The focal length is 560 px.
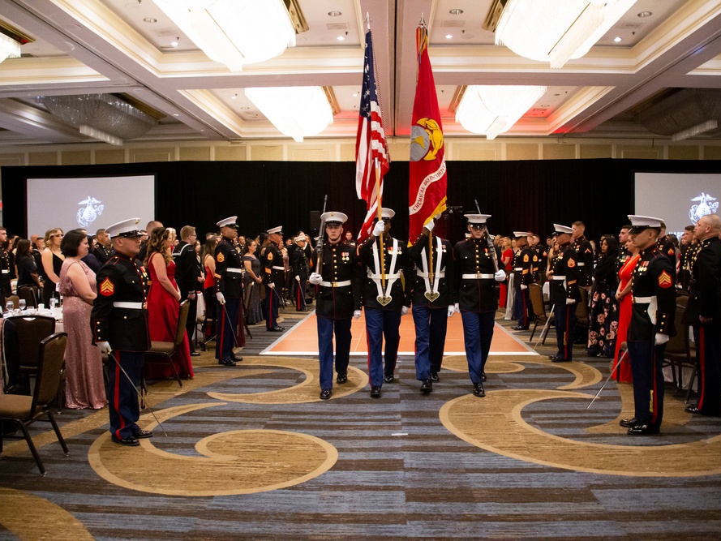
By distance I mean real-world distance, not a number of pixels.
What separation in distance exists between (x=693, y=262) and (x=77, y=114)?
44.2 feet

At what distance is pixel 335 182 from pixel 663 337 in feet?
45.8

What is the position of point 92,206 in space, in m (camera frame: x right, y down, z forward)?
(-8.18, -1.96, 17.32)

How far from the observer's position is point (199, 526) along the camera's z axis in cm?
310

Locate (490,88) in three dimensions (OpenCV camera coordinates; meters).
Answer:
(2.88, -4.05, 12.39)

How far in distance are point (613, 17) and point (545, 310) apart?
4.35 meters

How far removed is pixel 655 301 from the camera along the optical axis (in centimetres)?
438

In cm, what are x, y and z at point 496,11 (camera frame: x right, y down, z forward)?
(214, -405, 874)

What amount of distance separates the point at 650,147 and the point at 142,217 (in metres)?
15.7

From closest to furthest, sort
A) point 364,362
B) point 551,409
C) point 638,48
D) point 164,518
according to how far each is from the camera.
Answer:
point 164,518 < point 551,409 < point 364,362 < point 638,48

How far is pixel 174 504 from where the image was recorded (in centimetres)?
339

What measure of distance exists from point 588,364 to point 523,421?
287cm

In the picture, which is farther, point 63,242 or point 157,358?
point 157,358

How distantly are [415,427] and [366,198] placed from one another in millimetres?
2397

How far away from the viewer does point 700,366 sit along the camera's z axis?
508cm

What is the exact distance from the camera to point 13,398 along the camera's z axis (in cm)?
407

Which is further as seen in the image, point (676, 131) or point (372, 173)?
point (676, 131)

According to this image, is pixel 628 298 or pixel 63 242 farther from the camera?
pixel 628 298

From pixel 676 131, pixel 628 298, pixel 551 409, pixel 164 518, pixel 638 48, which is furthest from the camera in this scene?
pixel 676 131

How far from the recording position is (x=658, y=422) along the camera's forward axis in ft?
14.8

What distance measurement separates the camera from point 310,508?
331cm

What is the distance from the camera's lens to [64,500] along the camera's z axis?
11.4 feet

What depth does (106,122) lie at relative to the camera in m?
14.1
